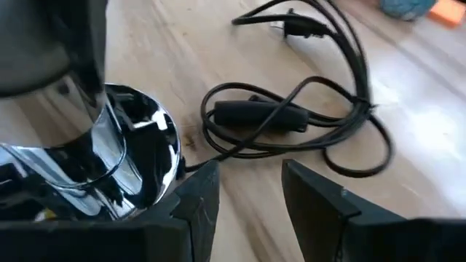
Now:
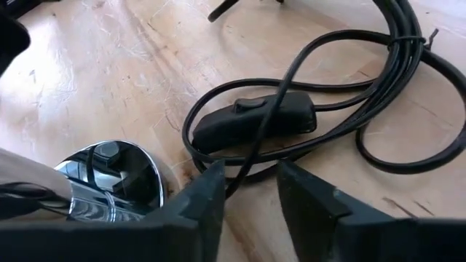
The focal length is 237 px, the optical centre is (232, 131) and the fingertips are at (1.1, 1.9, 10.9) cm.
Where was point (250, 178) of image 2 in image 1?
[242, 154]
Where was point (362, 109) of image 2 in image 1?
[332, 134]
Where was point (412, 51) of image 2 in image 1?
[366, 110]
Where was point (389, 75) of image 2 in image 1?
[352, 120]
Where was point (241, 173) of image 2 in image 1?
[234, 149]
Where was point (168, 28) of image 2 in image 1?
[177, 8]
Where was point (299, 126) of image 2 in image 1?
[288, 127]
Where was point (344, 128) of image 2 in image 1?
[320, 143]
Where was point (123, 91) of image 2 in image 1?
[124, 46]
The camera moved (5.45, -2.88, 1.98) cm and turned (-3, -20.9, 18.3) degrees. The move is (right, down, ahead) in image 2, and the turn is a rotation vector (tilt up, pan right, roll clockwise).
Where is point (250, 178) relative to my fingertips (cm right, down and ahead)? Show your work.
Same point in image 1: (242, 154)
Lens distortion: small
Without the rotation = (242, 154) rotated by (3, 20.9, -18.3) degrees = (338, 124)
Parallax in x = 338 − 250 = 88 px
Pixels from centre = 338 − 232 = 106 px
Depth = (focal length × move right − pixels from centre × move ahead) / parallax = (237 × 5.45 − 106 × 1.98) / 88 = (1291.65 − 209.88) / 88 = 1081.77 / 88 = 12.3 cm
Right of the camera = (x − centre x) × depth / focal length = (250 − 232) × 12.3 / 237 = 0.9 cm
Down from the camera = (y − centre y) × depth / focal length = (178 − 131) × 12.3 / 237 = 2.4 cm
Offset = (right, down, depth) − fingertips = (0.9, 2.4, 12.3) − (1.1, 1.9, 10.9) = (-0.2, 0.5, 1.4) cm
Is that point where the fingertips would close? maybe
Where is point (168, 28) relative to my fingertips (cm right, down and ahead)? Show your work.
Same point in image 1: (177, 8)
Lens distortion: small
Without the rotation = (177, 8) rotated by (3, 20.9, -18.3) degrees = (226, 8)
Parallax in x = 226 − 168 = 58 px
Pixels from centre = 226 − 232 = -6 px
Depth = (focal length × move right − pixels from centre × move ahead) / parallax = (237 × 5.45 − (-6) × 1.98) / 58 = (1291.65 − (-11.88)) / 58 = 1303.53 / 58 = 22.5 cm
Right of the camera ≈ -6.1 cm
Down from the camera ≈ -9.9 cm
Offset = (right, down, depth) − fingertips = (-6.1, -9.9, 22.5) − (1.1, 1.9, 10.9) = (-7.2, -11.8, 11.6) cm
Is that point where the fingertips would close? no
